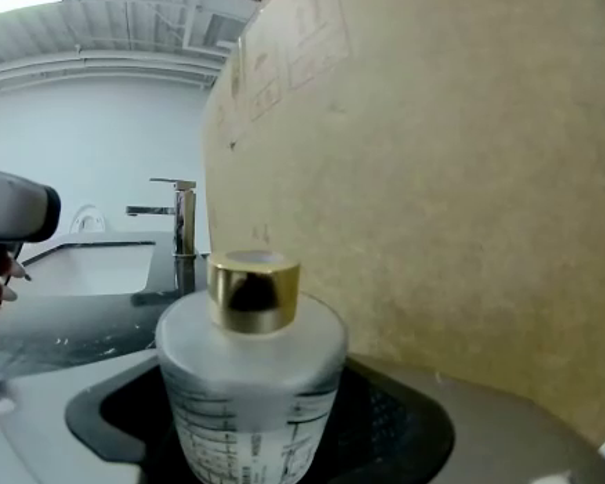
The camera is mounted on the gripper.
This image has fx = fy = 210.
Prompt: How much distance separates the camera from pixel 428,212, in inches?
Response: Pixel 428,212 is at a depth of 3.0 inches.

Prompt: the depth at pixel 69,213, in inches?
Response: Relative to the camera, pixel 69,213 sits at a depth of 52.2 inches.

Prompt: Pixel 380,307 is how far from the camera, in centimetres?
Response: Pixel 380,307 lies at roughly 9.8 centimetres from the camera.

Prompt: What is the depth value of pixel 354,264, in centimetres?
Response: Seen from the camera, pixel 354,264 lies at a depth of 10.8 centimetres.

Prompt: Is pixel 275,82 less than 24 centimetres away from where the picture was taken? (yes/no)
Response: Yes

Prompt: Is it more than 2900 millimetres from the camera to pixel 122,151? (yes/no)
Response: No

